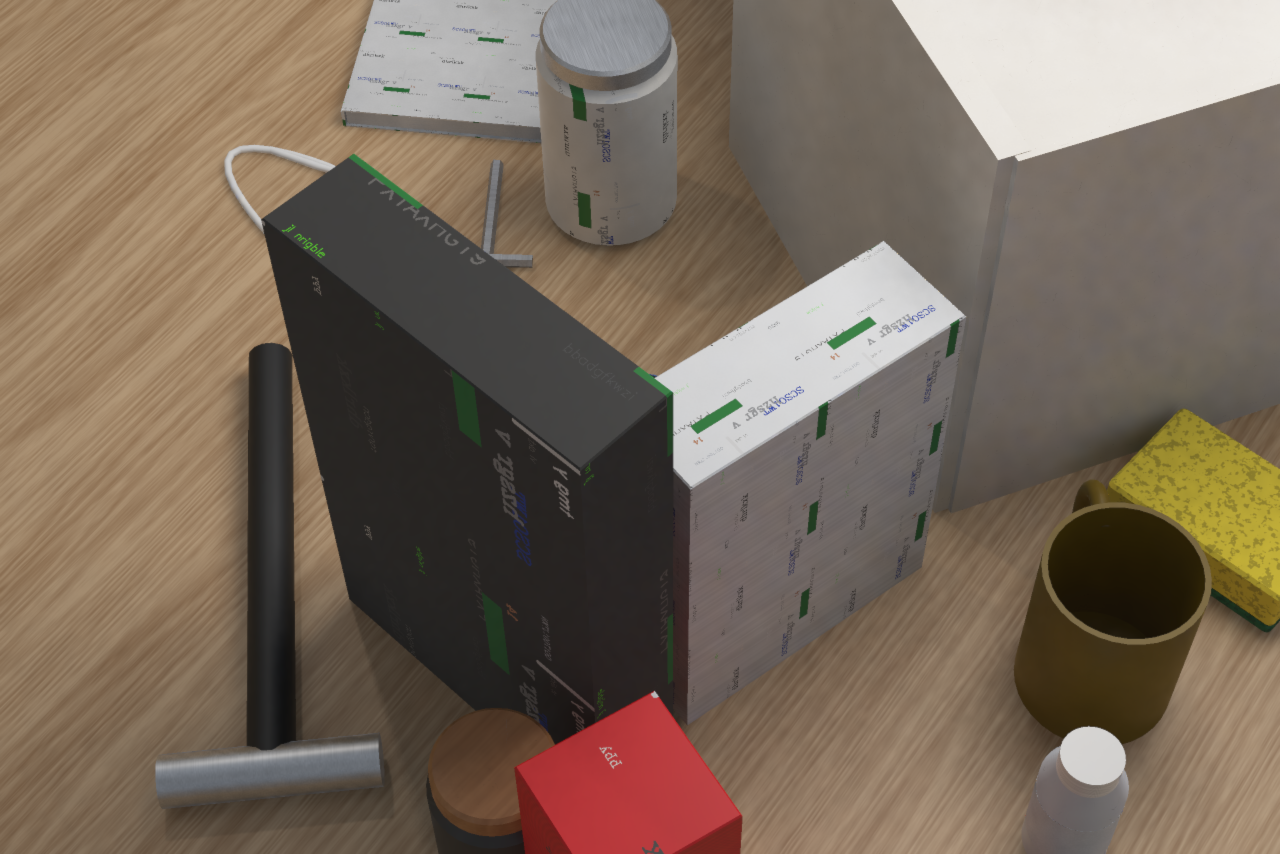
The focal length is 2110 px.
d(the spot at (174,779), the jar at pixel (481,781)): 19.4 cm
distance between the bottle at pixel (1077,795) and the box at pixel (804,468): 19.8 cm
viewer distance to the box at pixel (804,468): 96.4 cm
